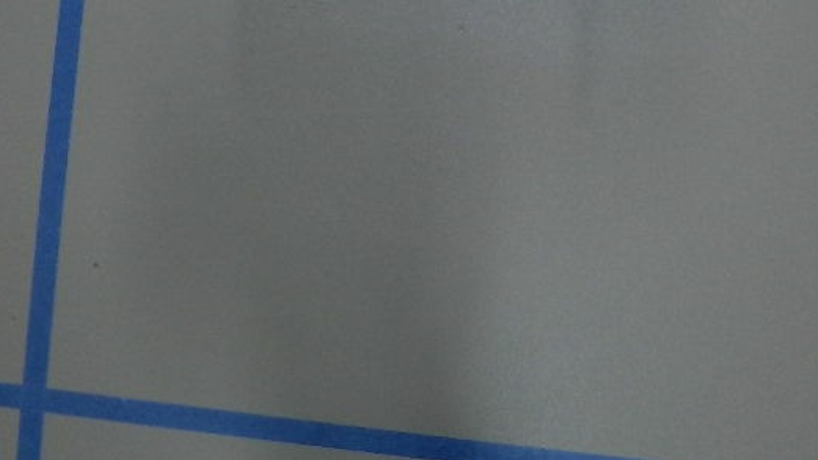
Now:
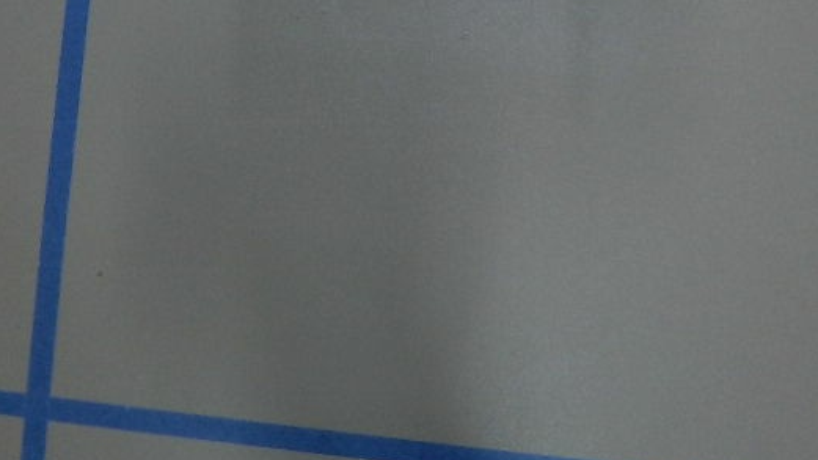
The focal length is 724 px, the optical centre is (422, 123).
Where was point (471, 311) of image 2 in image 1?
[470, 303]
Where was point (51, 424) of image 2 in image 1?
[47, 416]
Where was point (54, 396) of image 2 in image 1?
[50, 388]
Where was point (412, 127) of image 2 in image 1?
[410, 118]
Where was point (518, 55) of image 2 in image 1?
[518, 45]
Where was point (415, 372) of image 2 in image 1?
[413, 365]
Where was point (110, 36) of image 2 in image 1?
[106, 26]
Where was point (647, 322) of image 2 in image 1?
[647, 314]
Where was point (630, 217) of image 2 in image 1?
[630, 208]
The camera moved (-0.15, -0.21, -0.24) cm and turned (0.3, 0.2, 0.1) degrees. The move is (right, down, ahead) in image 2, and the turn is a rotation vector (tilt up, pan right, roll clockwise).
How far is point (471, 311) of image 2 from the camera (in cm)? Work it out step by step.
Match in image 1: (470, 303)
Lens distortion: small
With the camera's turn undone = (470, 303) rotated by (-0.3, -0.2, -0.1) degrees = (468, 307)
Parallax in y = 307 - 311 = -4 px, too small to triangulate
Estimated depth ≈ 28.6 cm
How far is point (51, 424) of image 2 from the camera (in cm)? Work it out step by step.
Match in image 1: (47, 416)
Lens distortion: small
With the camera's turn undone = (47, 416) rotated by (-0.3, -0.2, -0.1) degrees = (43, 422)
Parallax in x = 43 - 51 = -8 px, too small to triangulate
Estimated depth ≈ 29.4 cm
